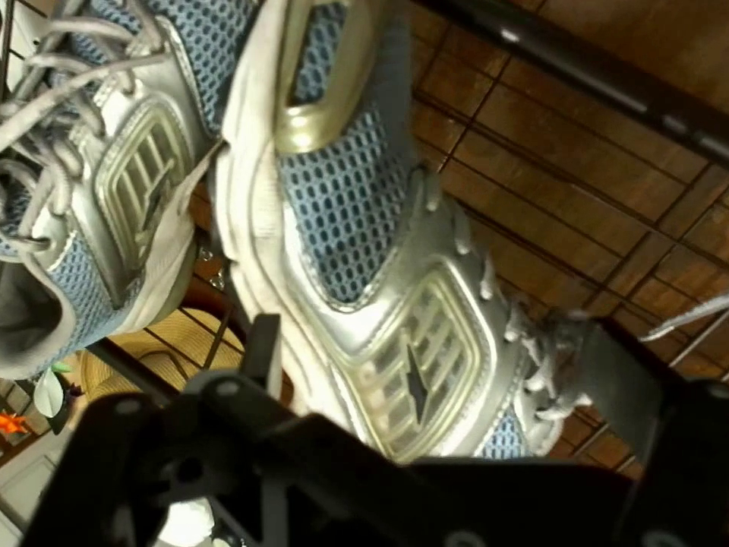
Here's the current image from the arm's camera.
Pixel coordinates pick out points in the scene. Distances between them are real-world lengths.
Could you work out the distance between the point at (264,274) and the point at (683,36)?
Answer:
15.1 inches
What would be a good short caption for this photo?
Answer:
Gripper near sneakers on a wire rack
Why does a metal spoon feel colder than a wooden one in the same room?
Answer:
Metal conducts heat away from your hand faster than wood does.
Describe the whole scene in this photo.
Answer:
A pair of silver and light blue athletic shoes with mesh panels and pale laces sits on a dark wire rack, with a brown surface visible behind the wires. Black parts of a gripper reach in from the bottom edge. At the lower left there is a woven tan item, along with a bit of orange and some green leaves.
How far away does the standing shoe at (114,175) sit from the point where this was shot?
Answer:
8.2 inches
